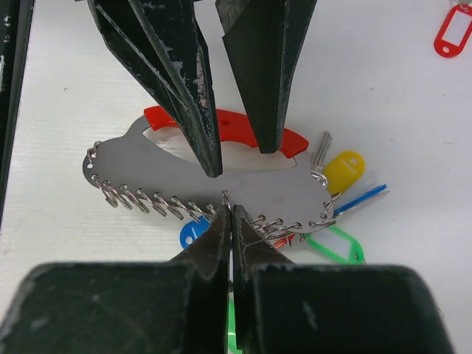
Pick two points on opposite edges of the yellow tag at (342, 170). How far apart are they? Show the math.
Actual size ≈ 2.2 cm
Edges: (332, 160), (353, 182)
Size in the image = √((353 − 332)² + (182 − 160)²) = 30 px
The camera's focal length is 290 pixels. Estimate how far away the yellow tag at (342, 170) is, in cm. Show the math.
Distance from the camera = focal length × actual size ÷ size in the image = 290 × 2.2 ÷ 30 = 21.3 cm
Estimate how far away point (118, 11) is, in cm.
10.1
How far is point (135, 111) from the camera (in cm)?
21.4
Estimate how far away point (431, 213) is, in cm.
20.7
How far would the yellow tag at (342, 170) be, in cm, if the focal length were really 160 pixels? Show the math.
Distance from the camera = focal length × actual size ÷ size in the image = 160 × 2.2 ÷ 30 = 11.7 cm
